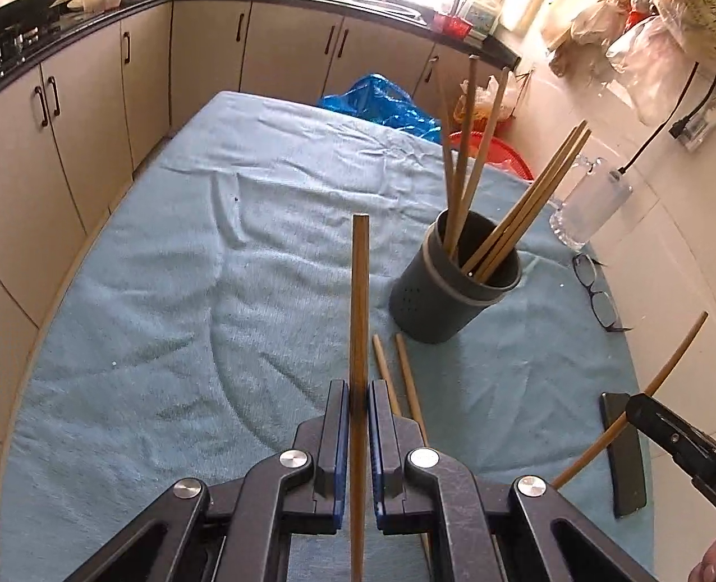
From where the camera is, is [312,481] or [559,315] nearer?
[312,481]

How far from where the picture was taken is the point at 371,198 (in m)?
0.401

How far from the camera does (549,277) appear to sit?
429 mm

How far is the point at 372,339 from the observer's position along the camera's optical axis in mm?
293

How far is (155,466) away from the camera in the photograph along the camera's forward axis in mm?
184

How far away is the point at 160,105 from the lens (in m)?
1.198

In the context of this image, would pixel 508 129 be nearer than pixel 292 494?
No

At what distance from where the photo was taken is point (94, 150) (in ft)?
2.764

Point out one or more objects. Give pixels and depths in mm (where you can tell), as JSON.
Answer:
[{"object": "wooden chopstick", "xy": [360, 320]}, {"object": "blue bag", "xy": [379, 107], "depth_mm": 793}, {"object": "dark grey utensil holder", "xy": [454, 292], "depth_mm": 245}, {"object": "blue towel", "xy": [205, 320], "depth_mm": 258}]

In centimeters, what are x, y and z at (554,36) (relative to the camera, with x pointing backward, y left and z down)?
(-68.0, -56.9, -75.0)

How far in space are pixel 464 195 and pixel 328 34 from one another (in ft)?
4.062

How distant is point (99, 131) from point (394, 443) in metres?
1.298

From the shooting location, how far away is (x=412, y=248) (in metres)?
0.374

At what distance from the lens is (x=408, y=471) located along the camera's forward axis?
0.246 feet

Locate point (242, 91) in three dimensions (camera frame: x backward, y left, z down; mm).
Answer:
(-1262, 502, -869)

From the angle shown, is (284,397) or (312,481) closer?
(312,481)

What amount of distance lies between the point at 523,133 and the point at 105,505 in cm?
133.7

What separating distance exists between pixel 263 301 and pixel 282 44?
4.239ft
